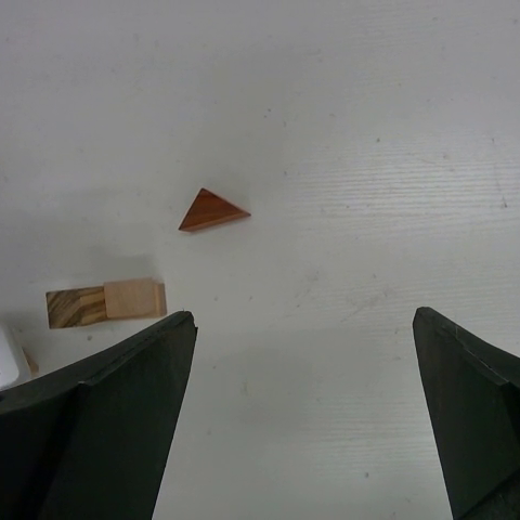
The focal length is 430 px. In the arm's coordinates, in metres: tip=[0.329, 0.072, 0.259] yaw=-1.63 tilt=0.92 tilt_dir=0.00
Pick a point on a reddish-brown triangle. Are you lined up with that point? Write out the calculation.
Reddish-brown triangle: at (209, 210)
Where the gripper would land if lowered straight down: (335, 295)
Offset right in the image ≈ -0.103 m
Offset up in the image ≈ 0.073 m
Image right, in the arm's axes = (cos(yaw), sin(yaw)) = (cos(-1.63), sin(-1.63)) = (-0.059, -0.998)
Image up, in the arm's axes = (-sin(yaw), cos(yaw)) = (0.998, -0.059)
Move = offset right × image right + offset up × image up = -0.103 × (-0.059, -0.998) + 0.073 × (0.998, -0.059) = (0.079, 0.098) m
Goal = tip + move = (0.329, 0.072) + (0.079, 0.098) = (0.408, 0.170) m
Length of the move = √(0.079² + 0.098²) = 0.126 m
Lined up (within 0.02 m)? 0.126 ≥ 0.02, so no
